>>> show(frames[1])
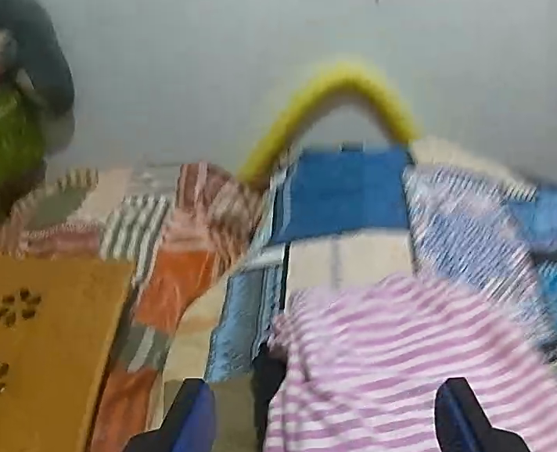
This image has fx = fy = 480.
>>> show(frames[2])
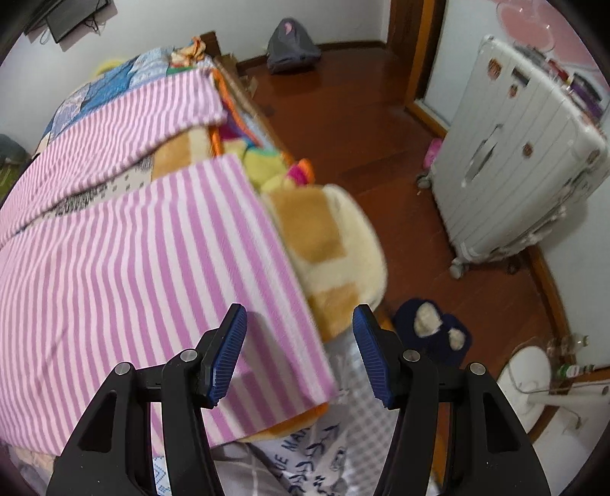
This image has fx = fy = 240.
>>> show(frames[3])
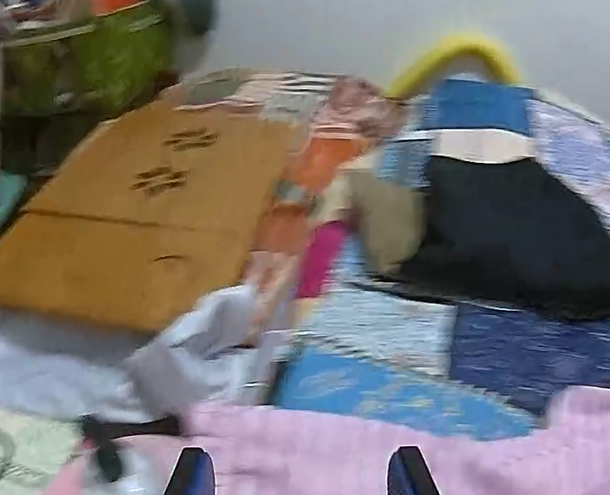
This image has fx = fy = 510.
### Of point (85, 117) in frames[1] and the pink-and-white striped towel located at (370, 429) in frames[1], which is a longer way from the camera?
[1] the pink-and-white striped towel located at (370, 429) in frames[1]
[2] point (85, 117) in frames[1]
2

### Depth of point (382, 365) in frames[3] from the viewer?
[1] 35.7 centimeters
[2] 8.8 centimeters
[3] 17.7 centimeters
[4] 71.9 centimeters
1

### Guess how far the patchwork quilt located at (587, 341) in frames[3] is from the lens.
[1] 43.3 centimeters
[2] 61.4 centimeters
1

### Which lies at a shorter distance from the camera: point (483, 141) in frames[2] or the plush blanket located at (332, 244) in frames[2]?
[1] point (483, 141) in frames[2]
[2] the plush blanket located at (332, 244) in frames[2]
2

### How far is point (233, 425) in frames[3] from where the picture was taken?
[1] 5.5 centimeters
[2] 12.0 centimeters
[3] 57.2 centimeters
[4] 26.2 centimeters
4

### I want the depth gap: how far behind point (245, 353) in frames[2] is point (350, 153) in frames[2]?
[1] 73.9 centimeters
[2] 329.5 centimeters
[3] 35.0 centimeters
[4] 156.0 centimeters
1

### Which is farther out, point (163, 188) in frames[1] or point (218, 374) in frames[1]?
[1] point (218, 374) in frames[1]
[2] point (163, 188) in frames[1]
2

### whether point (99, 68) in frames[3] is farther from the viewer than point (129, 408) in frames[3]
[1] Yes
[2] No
1

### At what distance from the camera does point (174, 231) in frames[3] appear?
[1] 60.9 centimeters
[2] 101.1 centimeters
1

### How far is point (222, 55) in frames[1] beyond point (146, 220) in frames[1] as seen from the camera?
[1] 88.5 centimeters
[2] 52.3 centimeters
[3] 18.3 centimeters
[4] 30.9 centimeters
2

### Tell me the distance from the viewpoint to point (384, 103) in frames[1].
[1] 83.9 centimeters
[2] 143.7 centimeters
2

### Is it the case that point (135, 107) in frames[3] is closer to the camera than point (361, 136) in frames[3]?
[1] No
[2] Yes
1

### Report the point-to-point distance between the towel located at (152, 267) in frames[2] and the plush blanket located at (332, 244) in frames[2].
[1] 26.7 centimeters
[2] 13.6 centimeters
2

